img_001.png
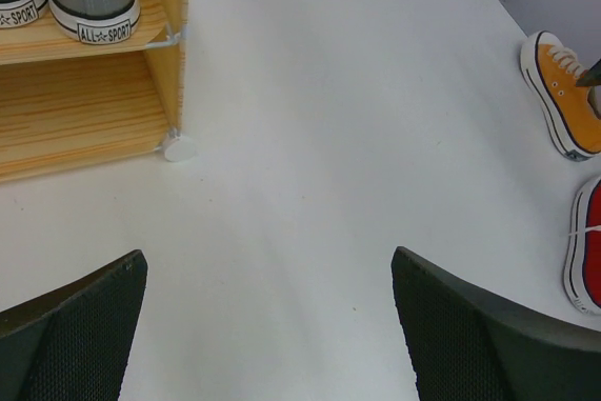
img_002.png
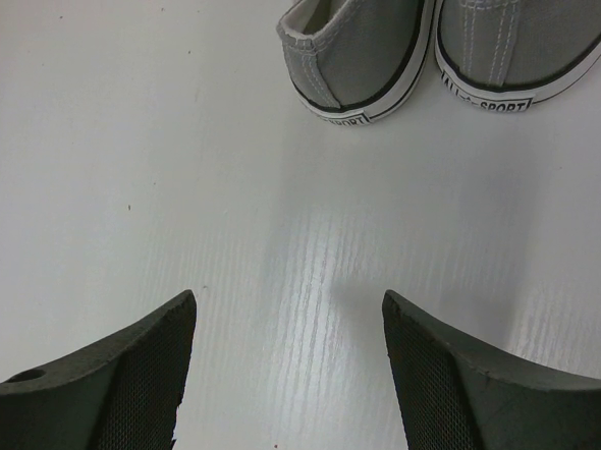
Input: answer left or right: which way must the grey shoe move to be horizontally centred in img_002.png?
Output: left
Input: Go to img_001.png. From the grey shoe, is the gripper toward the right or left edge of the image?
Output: right
